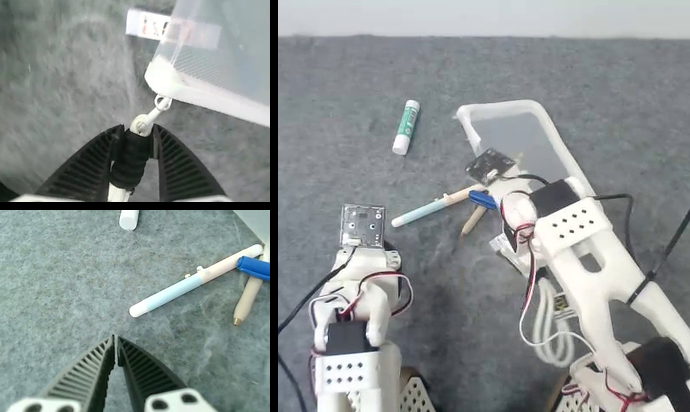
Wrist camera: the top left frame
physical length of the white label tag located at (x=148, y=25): 6.6 cm
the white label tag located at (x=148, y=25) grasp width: 1.7 cm
